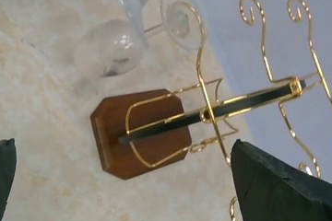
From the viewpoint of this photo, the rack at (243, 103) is 15 in away.
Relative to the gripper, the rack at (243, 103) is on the right.
